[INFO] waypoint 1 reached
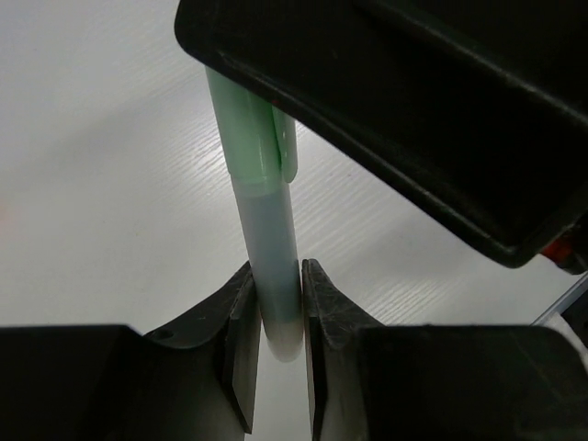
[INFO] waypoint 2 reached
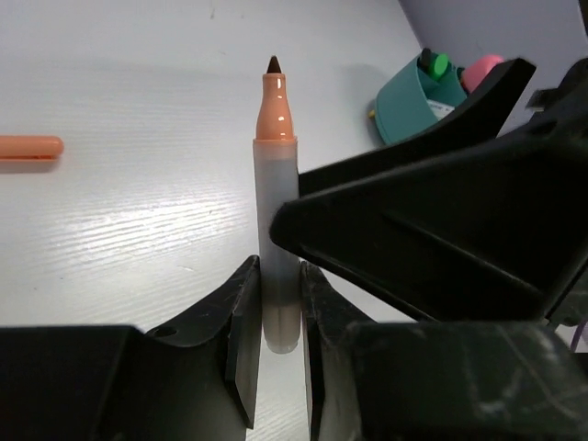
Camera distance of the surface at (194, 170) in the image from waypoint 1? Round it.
11 inches

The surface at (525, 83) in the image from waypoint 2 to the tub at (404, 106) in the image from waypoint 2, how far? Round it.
12 inches

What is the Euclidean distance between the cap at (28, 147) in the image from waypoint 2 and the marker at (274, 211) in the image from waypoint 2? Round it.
9 inches

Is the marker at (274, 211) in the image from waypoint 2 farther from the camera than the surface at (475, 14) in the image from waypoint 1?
Yes

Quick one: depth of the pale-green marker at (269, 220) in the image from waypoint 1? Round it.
4 inches

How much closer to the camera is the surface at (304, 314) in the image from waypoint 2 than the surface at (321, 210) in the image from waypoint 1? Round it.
8 inches

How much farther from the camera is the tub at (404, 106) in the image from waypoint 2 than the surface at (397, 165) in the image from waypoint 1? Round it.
15 inches

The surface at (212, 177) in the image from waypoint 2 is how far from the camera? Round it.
13 inches

